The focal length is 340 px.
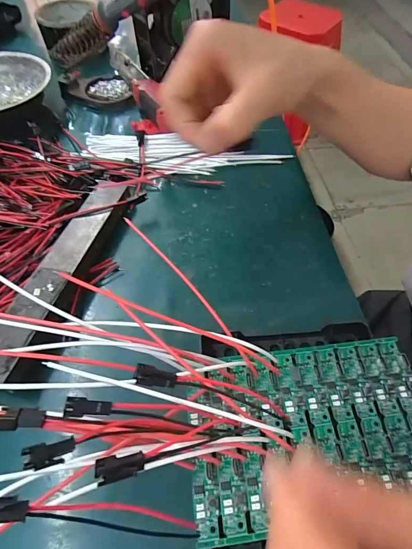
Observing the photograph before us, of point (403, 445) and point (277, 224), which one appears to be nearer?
point (403, 445)

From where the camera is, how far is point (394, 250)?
115.1cm

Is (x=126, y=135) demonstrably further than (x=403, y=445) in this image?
Yes

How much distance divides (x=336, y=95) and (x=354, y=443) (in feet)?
0.753

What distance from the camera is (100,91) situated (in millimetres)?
424

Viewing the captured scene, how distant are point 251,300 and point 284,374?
2.76 inches

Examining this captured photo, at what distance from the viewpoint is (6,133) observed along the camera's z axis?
1.354 feet

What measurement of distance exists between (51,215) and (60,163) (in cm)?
7.9

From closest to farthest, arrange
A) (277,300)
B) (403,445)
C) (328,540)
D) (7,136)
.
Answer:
(328,540) → (403,445) → (277,300) → (7,136)

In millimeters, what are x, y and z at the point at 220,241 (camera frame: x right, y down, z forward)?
(14, -31, 299)

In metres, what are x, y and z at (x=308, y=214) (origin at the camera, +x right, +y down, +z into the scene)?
(0.099, -0.059, 0.317)

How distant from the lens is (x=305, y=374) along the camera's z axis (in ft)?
0.699

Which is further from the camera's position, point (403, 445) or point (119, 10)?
point (119, 10)

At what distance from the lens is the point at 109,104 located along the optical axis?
40.9 centimetres

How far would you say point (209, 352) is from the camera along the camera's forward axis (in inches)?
9.64

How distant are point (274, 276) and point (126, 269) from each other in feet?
0.407

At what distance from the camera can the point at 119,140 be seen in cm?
36.9

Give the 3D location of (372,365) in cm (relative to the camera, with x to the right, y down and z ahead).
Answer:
(10.7, 5.7, 21.4)

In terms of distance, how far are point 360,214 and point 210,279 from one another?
115.5 centimetres

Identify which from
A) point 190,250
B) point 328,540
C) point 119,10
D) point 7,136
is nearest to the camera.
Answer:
point 328,540

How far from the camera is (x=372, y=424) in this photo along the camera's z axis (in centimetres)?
19.7

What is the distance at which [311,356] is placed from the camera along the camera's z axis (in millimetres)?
219

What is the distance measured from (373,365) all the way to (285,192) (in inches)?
7.27
